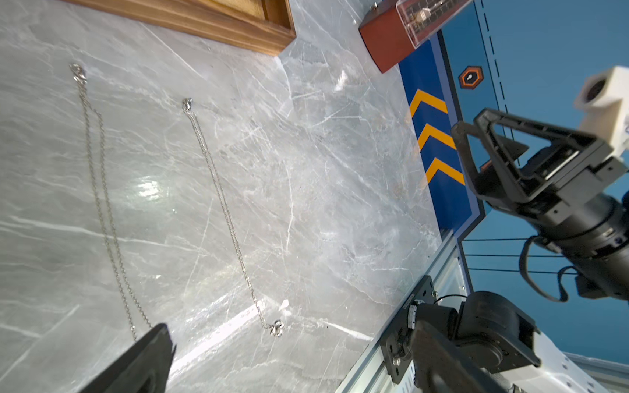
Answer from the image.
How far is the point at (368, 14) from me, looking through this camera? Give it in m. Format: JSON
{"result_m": 0.474}
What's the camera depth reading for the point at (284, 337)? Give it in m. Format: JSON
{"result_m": 0.248}
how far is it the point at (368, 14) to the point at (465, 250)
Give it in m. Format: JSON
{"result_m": 0.558}
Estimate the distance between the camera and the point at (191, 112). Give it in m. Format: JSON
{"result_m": 0.209}
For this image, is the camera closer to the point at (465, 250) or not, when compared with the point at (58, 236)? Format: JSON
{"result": false}
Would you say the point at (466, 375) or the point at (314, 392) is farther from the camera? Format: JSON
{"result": "point at (314, 392)"}
